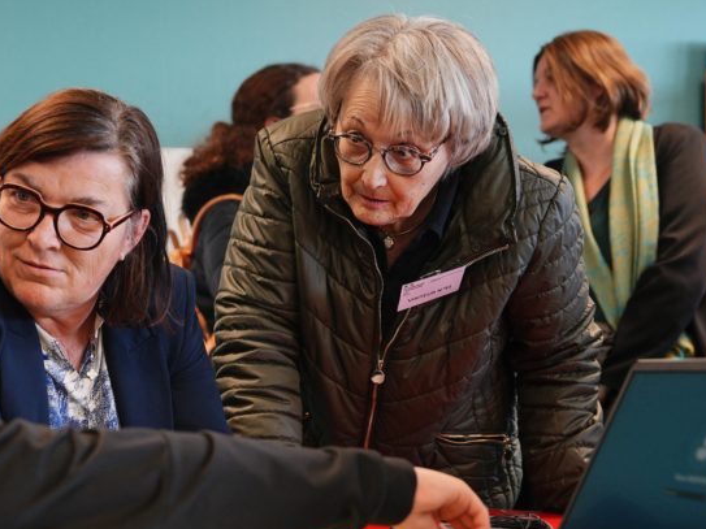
Let's figure out how wide the green quilted jacket at (437,352) is. Give it in meters. Digits only.
0.44

Estimate the distance between the camera and the black framed eyeglasses at (65,226). Give it in meters. Digits only.
1.85

In three-dimensional space, how far apart are the black framed eyeglasses at (65,226) and the green quilted jacket at (437,352), in meters? Digits only.
0.44

How far does the camera sit from the green quilted jacket at (437,352), in meters? Digits only.
1.98

